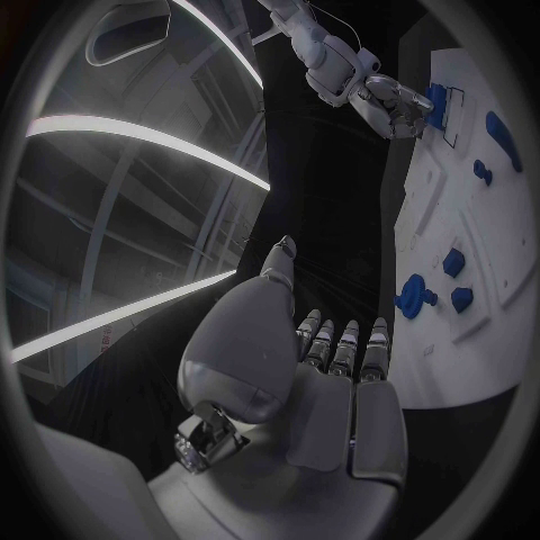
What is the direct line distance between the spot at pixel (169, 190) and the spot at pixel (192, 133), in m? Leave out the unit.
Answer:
0.851
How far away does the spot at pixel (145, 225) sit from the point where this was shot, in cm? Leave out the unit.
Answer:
170.0
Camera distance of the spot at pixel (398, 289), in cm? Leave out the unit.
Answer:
19.0
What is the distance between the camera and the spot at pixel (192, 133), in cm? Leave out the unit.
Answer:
189.1
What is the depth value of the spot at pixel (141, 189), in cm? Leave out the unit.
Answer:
147.6
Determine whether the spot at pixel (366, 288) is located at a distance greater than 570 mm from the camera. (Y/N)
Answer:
Y
